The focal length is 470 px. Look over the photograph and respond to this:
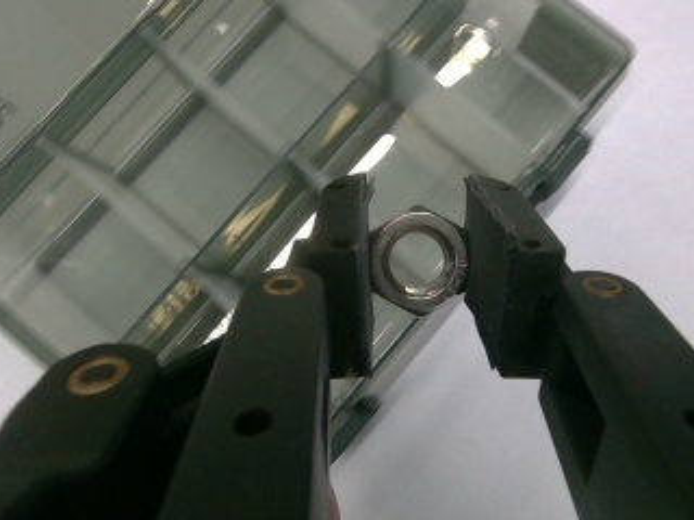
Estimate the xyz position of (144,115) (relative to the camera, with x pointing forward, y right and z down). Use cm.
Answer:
(19.7, -8.1, -5.8)

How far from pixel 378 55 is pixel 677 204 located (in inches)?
5.21

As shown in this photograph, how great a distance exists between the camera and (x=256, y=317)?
7.3 centimetres

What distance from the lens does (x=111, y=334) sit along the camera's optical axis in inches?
7.44

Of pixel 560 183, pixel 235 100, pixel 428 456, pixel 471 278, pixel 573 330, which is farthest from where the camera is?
pixel 235 100

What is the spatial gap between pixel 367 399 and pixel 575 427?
0.313ft

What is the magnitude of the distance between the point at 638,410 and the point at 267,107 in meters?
0.176

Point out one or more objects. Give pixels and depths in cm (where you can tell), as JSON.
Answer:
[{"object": "box", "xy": [200, 141], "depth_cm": 19.5}, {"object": "small silver nut", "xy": [419, 261]}]

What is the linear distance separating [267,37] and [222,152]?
2.05 inches

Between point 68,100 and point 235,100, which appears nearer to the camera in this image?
point 68,100

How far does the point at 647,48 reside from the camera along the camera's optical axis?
0.184m

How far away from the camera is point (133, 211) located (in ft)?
0.635

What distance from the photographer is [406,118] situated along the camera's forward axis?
189 mm

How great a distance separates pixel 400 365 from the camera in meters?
0.179

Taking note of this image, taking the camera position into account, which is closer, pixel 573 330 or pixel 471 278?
pixel 573 330

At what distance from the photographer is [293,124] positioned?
0.193 meters

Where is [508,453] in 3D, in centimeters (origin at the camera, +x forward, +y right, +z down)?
(17.2, 6.1, 7.3)

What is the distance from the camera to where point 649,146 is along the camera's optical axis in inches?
7.08
